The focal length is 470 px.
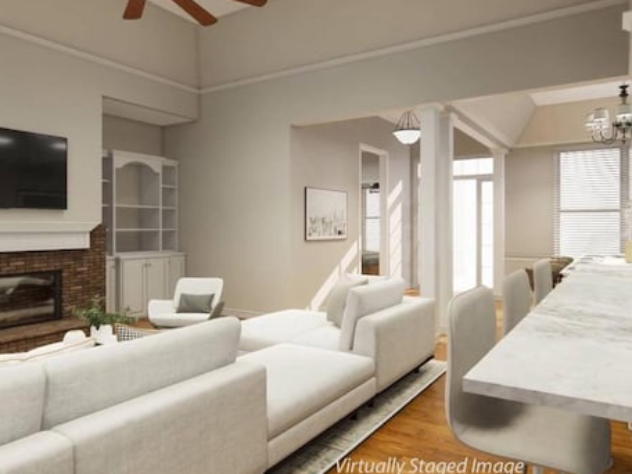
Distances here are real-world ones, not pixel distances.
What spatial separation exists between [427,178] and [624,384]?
4.24 meters

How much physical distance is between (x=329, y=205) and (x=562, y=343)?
5.58 meters

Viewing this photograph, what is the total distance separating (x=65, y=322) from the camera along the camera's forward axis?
201 inches

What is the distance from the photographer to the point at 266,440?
2120 millimetres

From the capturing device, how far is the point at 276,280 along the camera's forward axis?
237 inches

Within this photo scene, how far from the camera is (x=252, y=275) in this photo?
6.23 metres

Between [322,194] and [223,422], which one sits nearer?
[223,422]

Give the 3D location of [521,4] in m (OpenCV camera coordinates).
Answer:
(1.91, -2.15, 4.20)

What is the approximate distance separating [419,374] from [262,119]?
3.82m

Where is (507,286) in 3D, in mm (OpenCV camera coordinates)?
(816, 209, 1944)

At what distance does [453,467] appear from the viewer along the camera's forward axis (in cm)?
230

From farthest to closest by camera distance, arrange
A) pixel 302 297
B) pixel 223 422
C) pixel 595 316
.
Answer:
pixel 302 297
pixel 223 422
pixel 595 316

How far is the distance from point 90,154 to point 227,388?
4.38m

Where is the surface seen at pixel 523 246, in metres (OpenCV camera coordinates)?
(3.38, 0.15, 7.43)

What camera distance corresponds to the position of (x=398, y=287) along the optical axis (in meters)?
3.57

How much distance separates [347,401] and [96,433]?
1.49 metres

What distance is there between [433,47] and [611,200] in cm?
403

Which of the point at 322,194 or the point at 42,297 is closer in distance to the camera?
the point at 42,297

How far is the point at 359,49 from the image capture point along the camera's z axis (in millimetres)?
5228

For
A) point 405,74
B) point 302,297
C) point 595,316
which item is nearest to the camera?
point 595,316

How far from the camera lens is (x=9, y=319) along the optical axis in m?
4.89

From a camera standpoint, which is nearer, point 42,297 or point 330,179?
point 42,297

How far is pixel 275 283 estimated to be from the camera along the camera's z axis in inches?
237
